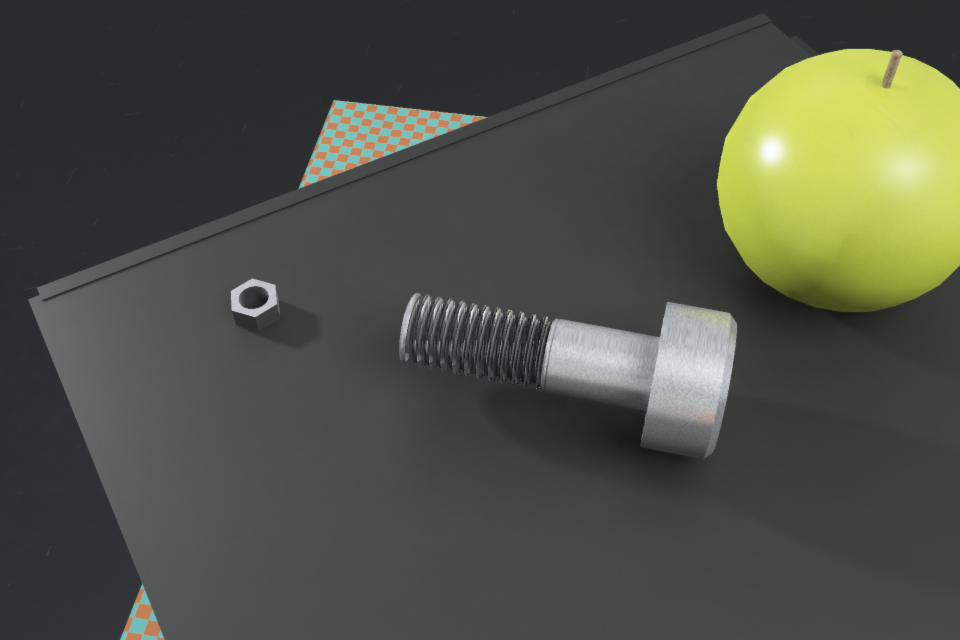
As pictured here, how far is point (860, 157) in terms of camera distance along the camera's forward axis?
0.274 meters

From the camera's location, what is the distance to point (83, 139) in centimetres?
176.2

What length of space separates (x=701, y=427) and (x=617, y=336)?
3.2 centimetres

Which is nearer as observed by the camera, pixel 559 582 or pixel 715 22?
pixel 559 582

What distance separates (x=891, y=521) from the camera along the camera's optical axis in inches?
11.01

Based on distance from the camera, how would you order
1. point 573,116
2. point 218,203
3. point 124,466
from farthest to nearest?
point 218,203, point 573,116, point 124,466

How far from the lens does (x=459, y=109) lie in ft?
5.914

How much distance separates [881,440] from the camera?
295 mm

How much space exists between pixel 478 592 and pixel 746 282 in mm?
127

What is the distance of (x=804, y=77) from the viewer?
292mm

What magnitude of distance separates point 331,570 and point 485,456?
1.97 inches

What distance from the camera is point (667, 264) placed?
0.335 metres

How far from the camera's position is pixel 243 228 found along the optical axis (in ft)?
1.133

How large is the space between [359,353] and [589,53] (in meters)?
1.660

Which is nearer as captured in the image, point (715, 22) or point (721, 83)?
point (721, 83)

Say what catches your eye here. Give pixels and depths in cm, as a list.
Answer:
- nut (252,295): 32.4 cm

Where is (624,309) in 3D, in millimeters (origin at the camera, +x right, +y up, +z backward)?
(42, 3, -324)

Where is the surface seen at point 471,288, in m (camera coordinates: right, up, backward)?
(-0.003, 0.009, -0.329)
